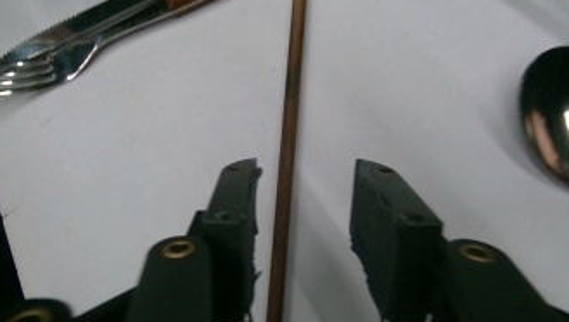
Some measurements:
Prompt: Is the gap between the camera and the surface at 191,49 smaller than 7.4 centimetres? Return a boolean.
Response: false

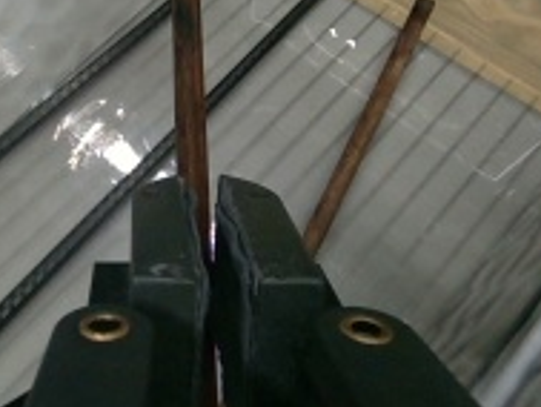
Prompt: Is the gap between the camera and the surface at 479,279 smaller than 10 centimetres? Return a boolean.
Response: false

